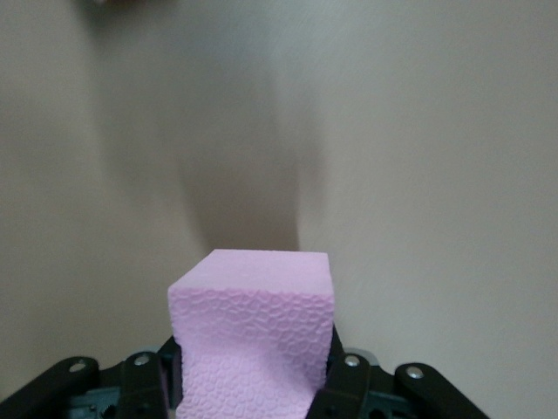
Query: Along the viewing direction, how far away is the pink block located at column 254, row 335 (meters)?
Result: It's roughly 0.117 meters from the lens.
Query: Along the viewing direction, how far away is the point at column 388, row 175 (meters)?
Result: It's roughly 0.224 meters from the lens.
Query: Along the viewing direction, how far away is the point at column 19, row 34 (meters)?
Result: It's roughly 0.214 meters from the lens.
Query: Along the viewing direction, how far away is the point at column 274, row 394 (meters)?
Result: It's roughly 0.120 meters from the lens.
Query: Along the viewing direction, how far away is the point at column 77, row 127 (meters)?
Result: It's roughly 0.223 meters from the lens.
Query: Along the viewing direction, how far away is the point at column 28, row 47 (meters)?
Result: It's roughly 0.215 meters from the lens.
